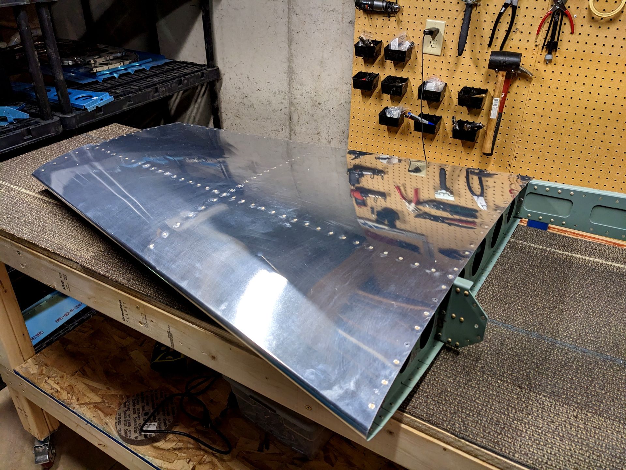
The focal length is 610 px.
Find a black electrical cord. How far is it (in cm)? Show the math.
Location: (421, 98)
Opposite edges: (424, 31), (424, 160)
Span in pixels = 160 - 31 = 129 px
Real span ≈ 39.0 cm
Depth = focal length · real span / span in pixels = 610 · 39.0 / 129 = 184.4 cm
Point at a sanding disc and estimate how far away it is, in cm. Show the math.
Location: (140, 414)
Opposite edges: (117, 433), (172, 399)
Span in pixels = √((172 - 117)² + (433 - 399)²) = 65 px
Real span ≈ 15.4 cm
Depth = focal length · real span / span in pixels = 610 · 15.4 / 65 = 144.5 cm
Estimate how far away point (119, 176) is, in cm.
133.6
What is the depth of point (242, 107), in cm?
242.4
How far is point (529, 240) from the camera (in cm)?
133.2
